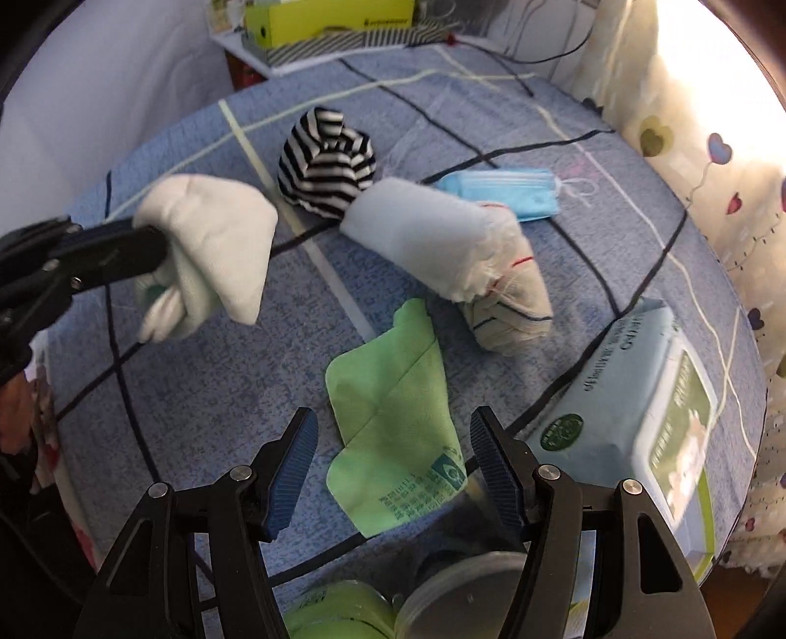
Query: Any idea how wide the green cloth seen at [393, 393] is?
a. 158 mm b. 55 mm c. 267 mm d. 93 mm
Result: b
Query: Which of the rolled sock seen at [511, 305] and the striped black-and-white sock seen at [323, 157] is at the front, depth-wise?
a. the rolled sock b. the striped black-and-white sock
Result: a
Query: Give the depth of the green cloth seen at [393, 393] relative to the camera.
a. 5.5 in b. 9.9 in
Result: a
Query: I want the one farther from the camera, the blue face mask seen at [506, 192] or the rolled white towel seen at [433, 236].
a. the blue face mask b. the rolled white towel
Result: a
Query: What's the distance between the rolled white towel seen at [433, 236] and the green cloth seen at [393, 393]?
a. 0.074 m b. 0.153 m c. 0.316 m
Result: a
